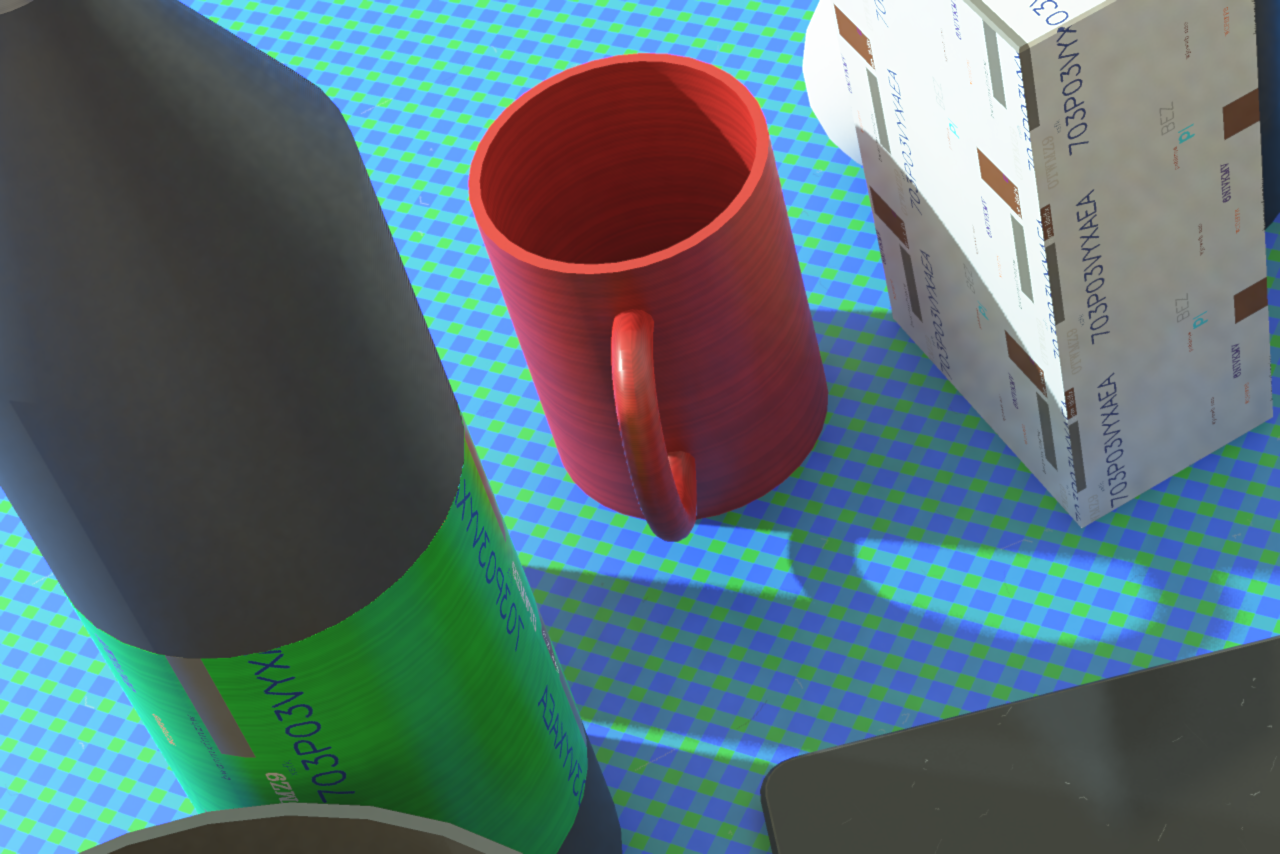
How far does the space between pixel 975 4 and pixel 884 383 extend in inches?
6.94

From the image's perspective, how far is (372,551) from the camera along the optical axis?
531 millimetres

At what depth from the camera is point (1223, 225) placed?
655 mm

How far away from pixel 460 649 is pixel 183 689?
5.7cm

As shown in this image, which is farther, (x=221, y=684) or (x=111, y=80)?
(x=221, y=684)

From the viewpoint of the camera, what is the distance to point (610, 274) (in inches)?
26.07

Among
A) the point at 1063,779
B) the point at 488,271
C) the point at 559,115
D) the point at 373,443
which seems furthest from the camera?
the point at 488,271

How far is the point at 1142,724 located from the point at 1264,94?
0.175 meters

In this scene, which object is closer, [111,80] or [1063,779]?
[111,80]

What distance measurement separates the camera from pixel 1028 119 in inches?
23.52

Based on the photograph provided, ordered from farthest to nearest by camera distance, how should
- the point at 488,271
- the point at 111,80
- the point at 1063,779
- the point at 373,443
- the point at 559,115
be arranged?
the point at 488,271 > the point at 559,115 > the point at 1063,779 > the point at 373,443 > the point at 111,80

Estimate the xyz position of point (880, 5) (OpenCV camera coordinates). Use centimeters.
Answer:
(5.6, -9.8, 64.5)

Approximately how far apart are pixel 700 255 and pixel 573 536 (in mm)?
107

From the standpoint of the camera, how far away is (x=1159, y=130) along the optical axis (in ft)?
2.038

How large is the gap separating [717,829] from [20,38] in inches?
11.70

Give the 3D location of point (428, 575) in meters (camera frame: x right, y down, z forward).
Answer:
(-0.042, 0.029, 0.547)

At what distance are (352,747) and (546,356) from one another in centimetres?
16.4

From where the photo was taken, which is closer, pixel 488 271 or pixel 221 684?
pixel 221 684

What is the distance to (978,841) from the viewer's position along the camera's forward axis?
64.6 cm

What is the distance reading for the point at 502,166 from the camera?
2.319 feet

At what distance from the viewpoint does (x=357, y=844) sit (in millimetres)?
563

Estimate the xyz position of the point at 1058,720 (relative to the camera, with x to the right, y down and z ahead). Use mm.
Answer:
(100, 70, 663)

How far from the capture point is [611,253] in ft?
2.483
